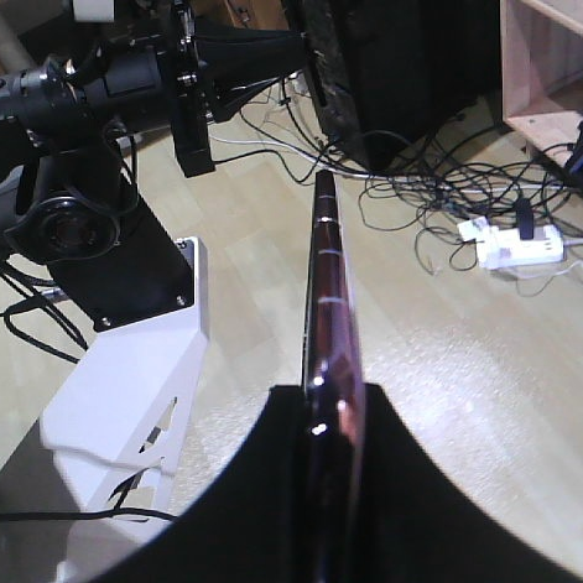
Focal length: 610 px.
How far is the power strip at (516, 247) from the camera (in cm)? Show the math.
Real size ≈ 18.7 cm
Edges: (477, 248), (563, 246)
Size in pixels = √((563 − 477)² + (248 − 246)²) = 86 px
Distance from the camera = focal length × real size / size in pixels = 610 × 18.7 / 86 = 132.6 cm
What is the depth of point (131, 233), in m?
0.444
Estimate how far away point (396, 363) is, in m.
1.309
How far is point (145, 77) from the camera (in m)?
0.373
